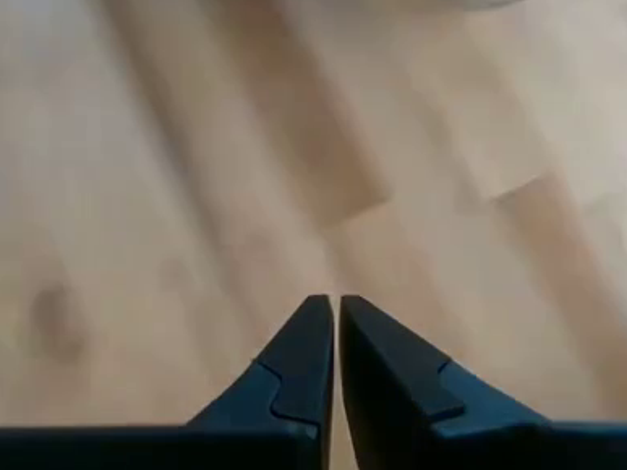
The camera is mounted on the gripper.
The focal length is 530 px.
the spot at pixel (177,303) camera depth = 21.1 cm.
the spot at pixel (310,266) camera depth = 22.7 cm.
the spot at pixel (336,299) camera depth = 22.5 cm.
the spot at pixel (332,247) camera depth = 23.1 cm.
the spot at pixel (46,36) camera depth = 23.0 cm.
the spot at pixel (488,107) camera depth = 26.6 cm.
